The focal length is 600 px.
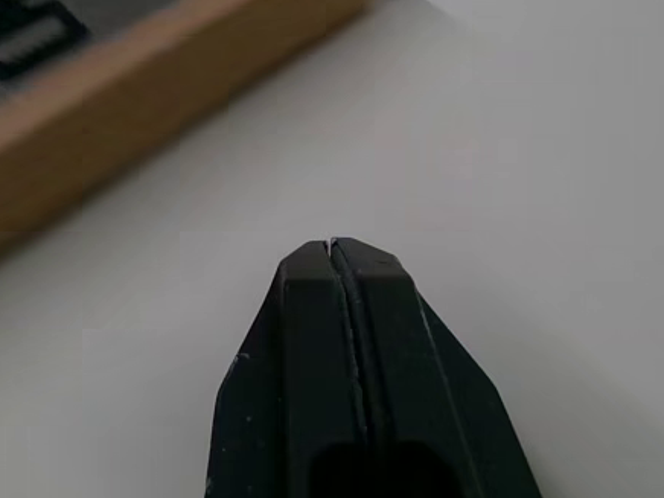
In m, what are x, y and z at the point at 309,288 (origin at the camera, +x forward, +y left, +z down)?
(0.073, 0.003, 0.005)

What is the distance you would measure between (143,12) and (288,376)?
104mm

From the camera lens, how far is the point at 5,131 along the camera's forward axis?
0.108 m

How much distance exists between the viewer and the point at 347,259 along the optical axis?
0.080m

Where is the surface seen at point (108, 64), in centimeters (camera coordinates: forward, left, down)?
(11.7, 4.6, -3.8)

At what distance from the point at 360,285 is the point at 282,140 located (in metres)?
0.076

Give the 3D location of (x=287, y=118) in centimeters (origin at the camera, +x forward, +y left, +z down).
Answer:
(14.5, 1.1, -3.2)

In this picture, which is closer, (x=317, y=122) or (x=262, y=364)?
(x=262, y=364)

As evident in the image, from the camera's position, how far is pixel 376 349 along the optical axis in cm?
6.6

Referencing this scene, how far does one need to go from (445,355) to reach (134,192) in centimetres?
8.7

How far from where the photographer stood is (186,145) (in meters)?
0.139

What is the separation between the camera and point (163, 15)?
12.5cm

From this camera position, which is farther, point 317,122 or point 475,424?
point 317,122

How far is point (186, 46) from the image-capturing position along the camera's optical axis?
0.125 metres

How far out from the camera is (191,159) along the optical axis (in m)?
0.137

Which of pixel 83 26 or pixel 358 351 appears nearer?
pixel 358 351

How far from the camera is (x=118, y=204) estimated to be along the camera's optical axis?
130 millimetres

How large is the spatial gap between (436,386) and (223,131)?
96 millimetres

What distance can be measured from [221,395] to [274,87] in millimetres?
102

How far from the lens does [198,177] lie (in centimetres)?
13.5
